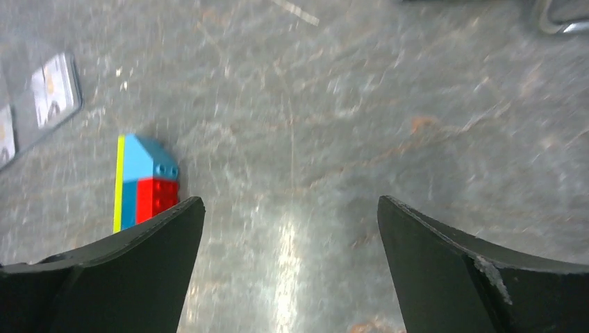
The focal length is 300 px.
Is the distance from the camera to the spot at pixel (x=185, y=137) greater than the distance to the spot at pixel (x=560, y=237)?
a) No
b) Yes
b)

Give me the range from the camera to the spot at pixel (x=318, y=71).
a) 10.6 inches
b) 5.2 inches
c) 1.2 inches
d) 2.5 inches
a)

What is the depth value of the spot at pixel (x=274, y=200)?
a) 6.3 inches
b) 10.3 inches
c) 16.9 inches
b)

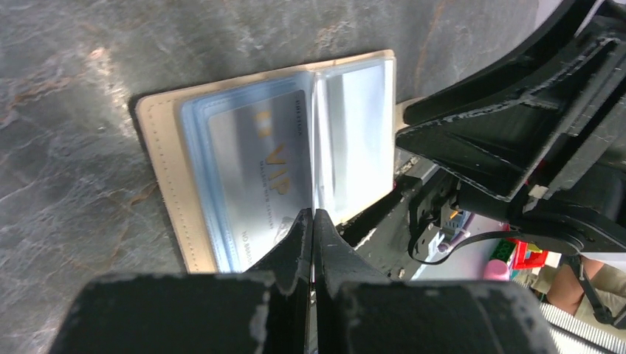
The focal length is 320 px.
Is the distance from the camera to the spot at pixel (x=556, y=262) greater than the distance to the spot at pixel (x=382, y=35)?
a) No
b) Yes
b)

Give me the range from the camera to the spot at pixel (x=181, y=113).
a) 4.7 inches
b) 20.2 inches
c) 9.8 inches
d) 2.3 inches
a)

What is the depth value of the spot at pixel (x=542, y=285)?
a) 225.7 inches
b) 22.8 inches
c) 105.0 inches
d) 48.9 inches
d)

